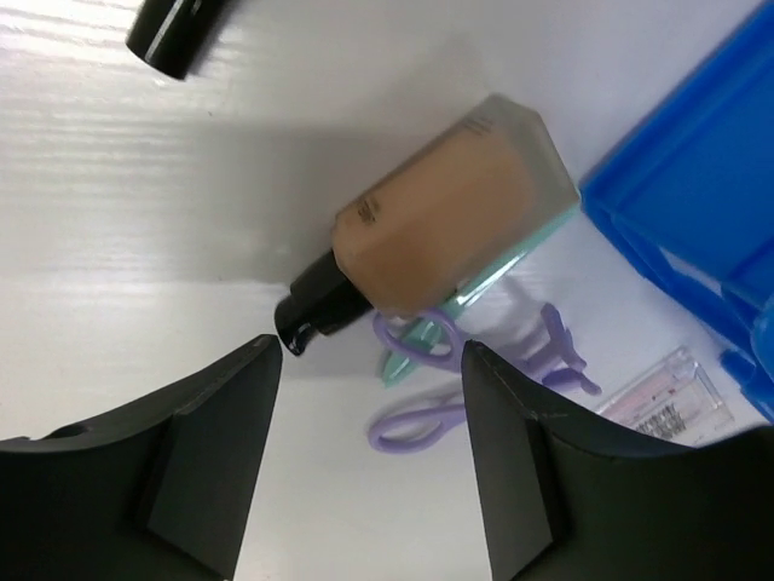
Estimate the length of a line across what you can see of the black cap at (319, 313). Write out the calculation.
Real size ≈ 2.2 cm
Opposite edges: (295, 280), (333, 332)
Size in pixels = sqrt((333 - 295)^2 + (332 - 280)^2) = 64 px
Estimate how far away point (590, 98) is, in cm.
15.5
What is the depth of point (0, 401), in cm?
17.0
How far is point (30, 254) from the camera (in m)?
0.15
